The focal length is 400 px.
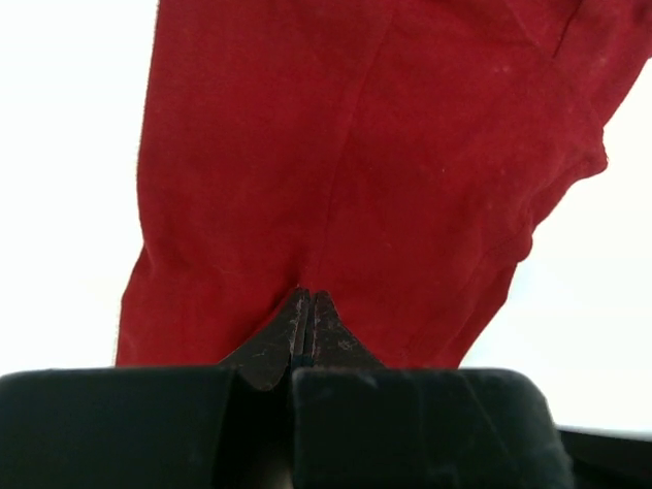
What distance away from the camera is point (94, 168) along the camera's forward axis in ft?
0.625

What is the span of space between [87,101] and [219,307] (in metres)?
0.113

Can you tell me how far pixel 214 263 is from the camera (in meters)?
0.200

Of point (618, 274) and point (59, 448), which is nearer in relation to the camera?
point (59, 448)

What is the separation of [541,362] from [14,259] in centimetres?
36.5

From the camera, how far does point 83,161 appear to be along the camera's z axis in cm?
18.8

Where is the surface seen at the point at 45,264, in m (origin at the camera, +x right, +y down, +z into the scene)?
(-0.141, 0.010, 0.203)

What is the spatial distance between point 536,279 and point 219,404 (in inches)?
11.62

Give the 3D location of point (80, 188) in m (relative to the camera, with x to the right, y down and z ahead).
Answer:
(-0.117, -0.027, 0.193)

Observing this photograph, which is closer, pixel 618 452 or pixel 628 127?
pixel 618 452

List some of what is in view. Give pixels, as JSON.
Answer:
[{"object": "dark red t-shirt", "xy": [357, 151]}]

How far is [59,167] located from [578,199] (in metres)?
0.303

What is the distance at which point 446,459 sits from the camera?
0.029 meters

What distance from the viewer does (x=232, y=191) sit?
0.186 metres

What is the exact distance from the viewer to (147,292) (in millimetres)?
206

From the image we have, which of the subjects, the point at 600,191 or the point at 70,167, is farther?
the point at 600,191

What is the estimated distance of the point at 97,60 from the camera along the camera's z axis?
17.4 centimetres

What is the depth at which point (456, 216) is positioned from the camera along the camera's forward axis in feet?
0.723
